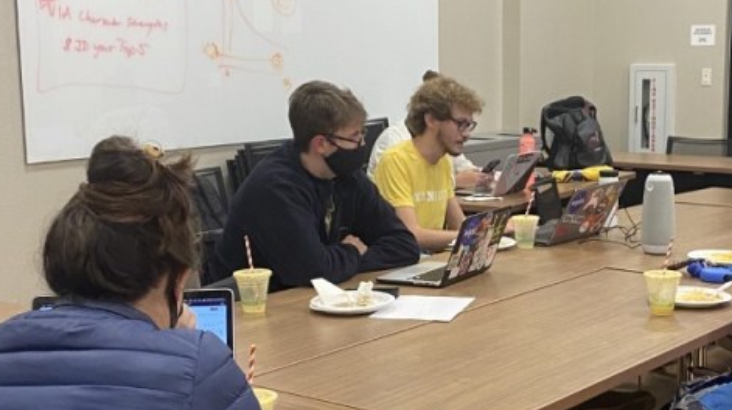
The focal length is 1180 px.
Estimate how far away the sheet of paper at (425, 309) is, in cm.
299.6
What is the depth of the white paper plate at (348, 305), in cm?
294.1
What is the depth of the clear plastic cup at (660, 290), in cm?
293.6
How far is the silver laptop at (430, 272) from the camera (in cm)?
334.8
